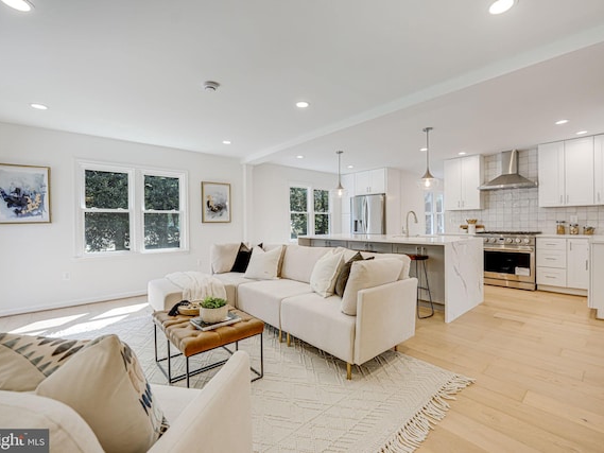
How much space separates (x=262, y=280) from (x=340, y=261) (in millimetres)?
1224

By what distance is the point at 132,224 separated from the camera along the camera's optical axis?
4.85m

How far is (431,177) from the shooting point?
3771 mm

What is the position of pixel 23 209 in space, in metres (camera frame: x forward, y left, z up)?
(3.99, 3.68, 0.22)

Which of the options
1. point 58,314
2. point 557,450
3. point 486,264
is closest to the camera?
point 557,450

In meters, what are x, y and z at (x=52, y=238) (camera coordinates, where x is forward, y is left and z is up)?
(4.19, 3.48, -0.16)

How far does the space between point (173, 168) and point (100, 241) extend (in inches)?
64.4

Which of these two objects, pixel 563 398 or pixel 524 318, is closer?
pixel 563 398

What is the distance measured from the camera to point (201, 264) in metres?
5.48

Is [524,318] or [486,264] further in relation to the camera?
[486,264]

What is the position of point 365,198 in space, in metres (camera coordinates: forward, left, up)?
(7.13, -1.61, 0.69)

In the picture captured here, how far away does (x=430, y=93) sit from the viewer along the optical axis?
9.06ft

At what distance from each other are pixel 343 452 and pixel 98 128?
15.6 ft

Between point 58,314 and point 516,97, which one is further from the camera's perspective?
point 58,314

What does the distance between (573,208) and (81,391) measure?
21.2ft

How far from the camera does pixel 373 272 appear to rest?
2314 millimetres

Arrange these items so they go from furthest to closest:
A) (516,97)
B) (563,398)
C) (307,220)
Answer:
(307,220), (516,97), (563,398)

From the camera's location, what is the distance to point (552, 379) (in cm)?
208

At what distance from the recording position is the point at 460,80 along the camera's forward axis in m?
2.54

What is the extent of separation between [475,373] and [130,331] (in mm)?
3429

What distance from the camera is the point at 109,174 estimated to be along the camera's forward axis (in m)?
4.69

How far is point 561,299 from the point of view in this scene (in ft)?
13.3

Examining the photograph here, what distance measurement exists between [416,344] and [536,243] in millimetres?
3423
